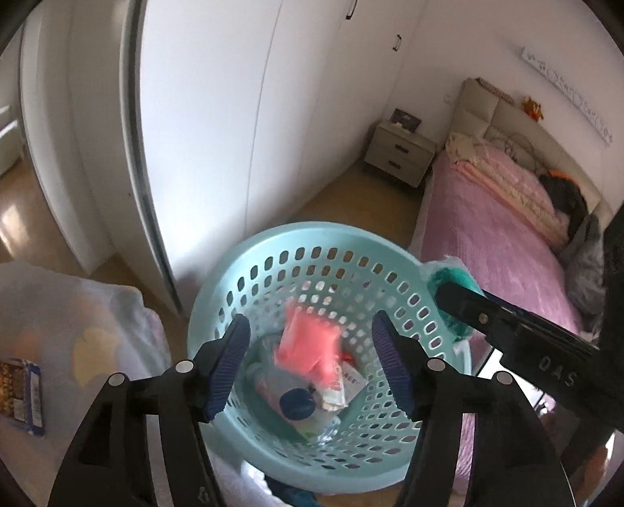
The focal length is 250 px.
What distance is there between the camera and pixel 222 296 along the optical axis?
0.647ft

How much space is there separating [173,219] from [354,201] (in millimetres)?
1293

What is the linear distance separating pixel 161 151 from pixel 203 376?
17.98 inches

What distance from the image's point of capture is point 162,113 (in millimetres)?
322

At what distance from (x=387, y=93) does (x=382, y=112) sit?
21.3cm

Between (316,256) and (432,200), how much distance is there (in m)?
1.083

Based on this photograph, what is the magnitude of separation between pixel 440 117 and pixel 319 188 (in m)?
1.284

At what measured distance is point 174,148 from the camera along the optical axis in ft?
1.320

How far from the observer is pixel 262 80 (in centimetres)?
51.5

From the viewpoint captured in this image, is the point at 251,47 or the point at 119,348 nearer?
the point at 119,348

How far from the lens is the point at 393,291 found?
0.305 meters

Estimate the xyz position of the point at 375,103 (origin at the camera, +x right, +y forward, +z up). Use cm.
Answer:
(46.6, 152.9, 109.4)

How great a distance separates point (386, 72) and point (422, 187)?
98.9 cm

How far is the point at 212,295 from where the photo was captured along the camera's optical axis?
7.22 inches

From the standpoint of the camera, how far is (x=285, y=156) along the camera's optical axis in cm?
89.3

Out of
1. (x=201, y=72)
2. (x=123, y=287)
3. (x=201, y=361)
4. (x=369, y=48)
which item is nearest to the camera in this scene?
(x=201, y=361)

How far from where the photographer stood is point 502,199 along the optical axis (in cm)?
107.7

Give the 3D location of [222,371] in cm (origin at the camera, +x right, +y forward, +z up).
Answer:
(-3.2, 7.8, -4.2)

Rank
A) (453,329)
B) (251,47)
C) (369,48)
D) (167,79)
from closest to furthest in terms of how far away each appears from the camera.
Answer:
(453,329) → (167,79) → (251,47) → (369,48)

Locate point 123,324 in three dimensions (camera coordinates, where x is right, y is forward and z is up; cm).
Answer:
(-16.2, 16.1, -6.1)

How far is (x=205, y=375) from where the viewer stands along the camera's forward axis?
0.226ft

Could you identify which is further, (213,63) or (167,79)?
(213,63)

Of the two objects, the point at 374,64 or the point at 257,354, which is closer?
the point at 257,354
